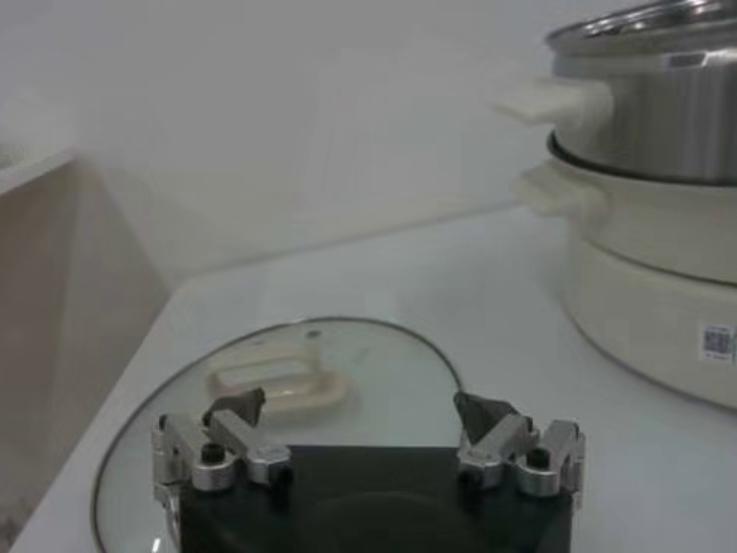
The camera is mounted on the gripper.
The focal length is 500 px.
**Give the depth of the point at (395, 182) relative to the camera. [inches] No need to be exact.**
25 in

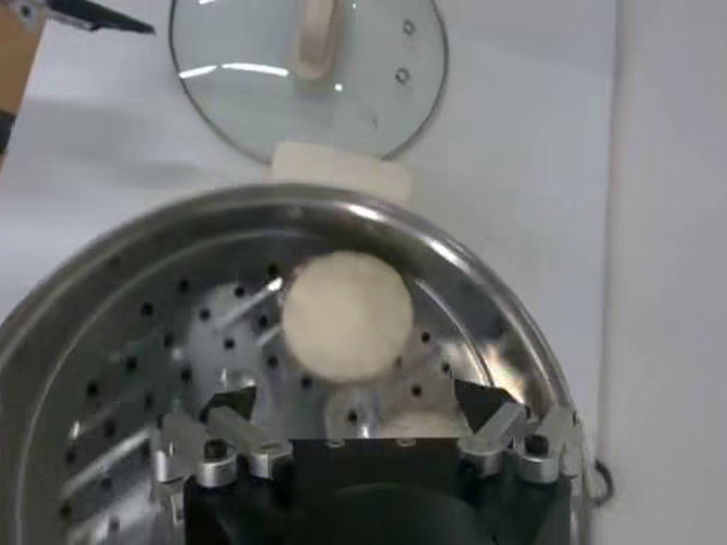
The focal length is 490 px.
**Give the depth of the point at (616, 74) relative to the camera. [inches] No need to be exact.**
22 in

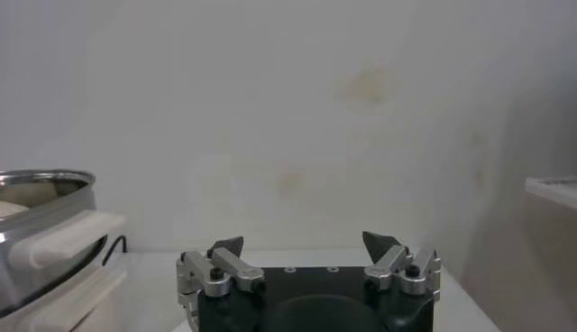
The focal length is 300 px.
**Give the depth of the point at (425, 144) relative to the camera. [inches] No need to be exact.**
22 in

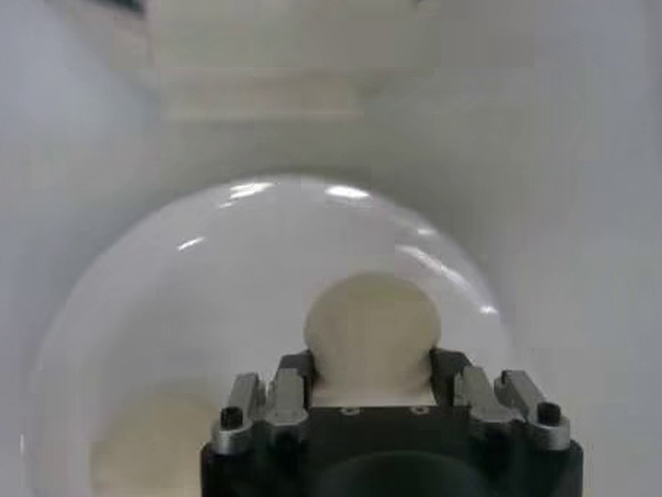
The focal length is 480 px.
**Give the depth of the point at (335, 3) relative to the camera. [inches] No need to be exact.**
5 in

